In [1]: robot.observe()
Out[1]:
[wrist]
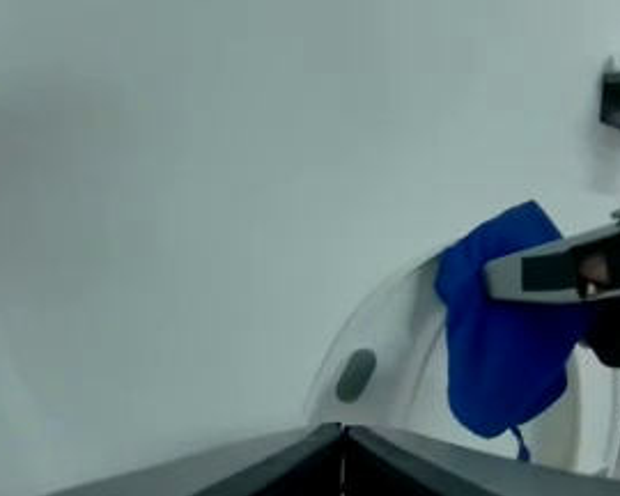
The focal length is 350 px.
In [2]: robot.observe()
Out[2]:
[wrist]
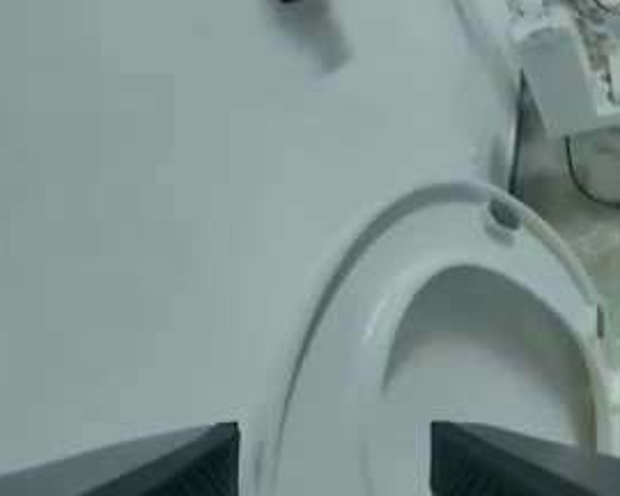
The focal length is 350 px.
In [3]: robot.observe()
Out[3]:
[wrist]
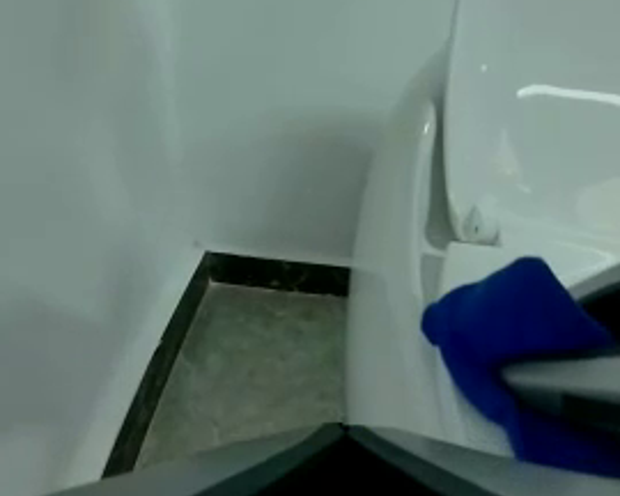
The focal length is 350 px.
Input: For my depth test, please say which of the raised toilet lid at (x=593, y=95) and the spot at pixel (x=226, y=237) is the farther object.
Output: the spot at pixel (x=226, y=237)
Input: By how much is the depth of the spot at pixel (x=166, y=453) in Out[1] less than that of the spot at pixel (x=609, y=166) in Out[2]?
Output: 39.6 centimeters
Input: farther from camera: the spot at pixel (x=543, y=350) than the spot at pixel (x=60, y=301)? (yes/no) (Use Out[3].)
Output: no
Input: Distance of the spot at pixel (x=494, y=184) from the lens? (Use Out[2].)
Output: 111.2 centimeters
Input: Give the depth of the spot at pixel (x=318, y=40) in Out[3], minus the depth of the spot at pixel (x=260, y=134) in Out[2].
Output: 7.2 centimeters
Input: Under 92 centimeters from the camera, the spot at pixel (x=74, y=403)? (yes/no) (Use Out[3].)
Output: yes
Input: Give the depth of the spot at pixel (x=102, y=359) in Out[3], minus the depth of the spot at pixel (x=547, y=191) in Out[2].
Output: -73.2 centimeters
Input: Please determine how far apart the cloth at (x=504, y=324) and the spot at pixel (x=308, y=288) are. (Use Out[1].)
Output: 33.0 centimeters
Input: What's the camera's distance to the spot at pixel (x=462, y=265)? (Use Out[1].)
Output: 22.1 centimeters
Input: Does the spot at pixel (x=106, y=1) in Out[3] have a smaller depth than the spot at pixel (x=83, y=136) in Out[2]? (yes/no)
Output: no
